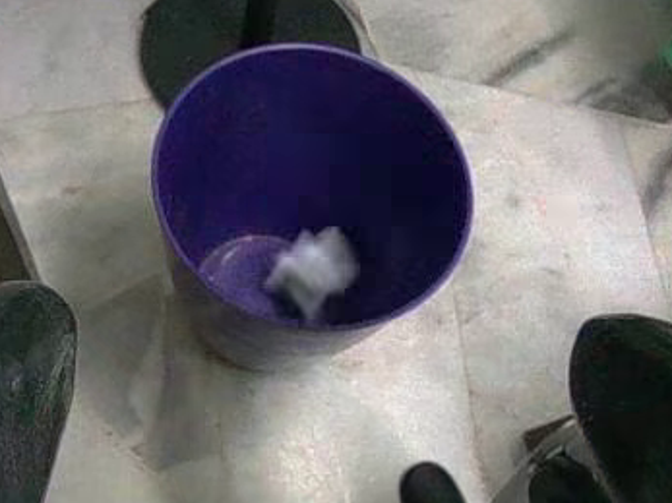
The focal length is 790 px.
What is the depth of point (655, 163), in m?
1.068
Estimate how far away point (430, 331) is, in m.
0.914
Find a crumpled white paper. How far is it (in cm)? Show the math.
Location: (310, 269)
Edge pixels: (290, 298), (344, 237)
Size in pixels = sqrt((344 - 290)^2 + (298 - 237)^2) = 81 px
Real size: about 8.9 cm
Depth = focal length * real size / size in pixels = 790 * 8.9 / 81 = 86.8 cm
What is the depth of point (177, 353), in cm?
84.8
